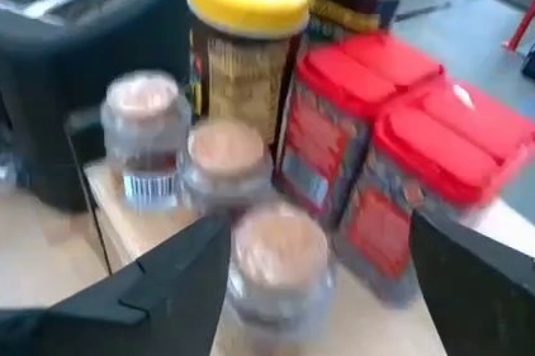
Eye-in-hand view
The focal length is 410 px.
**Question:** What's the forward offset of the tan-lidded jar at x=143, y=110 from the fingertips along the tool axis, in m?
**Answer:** roughly 0.069 m

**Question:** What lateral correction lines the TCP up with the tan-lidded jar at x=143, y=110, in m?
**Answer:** 0.068 m to the left

